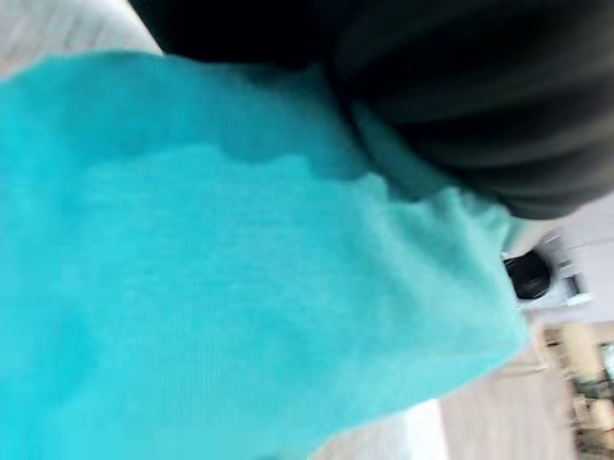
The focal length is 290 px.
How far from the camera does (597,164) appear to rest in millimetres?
70

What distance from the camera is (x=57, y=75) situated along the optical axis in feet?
0.246

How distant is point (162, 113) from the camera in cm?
7.7

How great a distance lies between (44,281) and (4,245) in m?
0.013

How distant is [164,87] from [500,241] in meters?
0.105

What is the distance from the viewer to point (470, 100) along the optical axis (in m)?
0.065

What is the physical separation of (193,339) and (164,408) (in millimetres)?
16

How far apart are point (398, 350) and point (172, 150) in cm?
7.9

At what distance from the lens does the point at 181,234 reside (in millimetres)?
75

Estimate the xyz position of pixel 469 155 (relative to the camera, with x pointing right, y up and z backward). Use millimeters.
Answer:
(40, 22, -76)

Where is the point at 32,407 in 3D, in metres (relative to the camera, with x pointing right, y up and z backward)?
(-0.061, -0.036, -0.061)

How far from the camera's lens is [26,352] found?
62 millimetres

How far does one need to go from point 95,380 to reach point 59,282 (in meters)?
0.024

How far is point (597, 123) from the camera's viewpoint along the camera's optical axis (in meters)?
0.062

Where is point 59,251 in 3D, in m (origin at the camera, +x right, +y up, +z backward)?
(-0.060, -0.003, -0.069)

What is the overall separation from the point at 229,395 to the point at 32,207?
66mm

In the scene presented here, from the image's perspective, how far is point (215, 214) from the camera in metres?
0.077

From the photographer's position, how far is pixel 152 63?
78mm
